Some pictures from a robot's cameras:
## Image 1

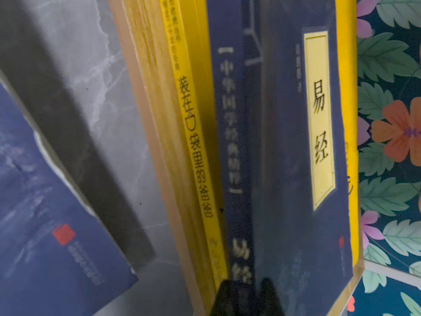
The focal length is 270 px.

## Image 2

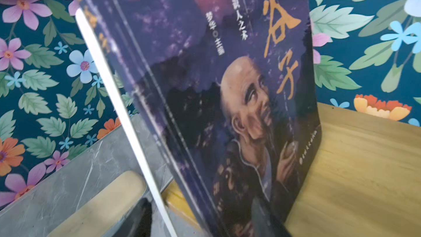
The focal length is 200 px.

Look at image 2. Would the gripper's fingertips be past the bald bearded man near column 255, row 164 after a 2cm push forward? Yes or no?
no
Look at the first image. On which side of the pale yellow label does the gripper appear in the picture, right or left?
left
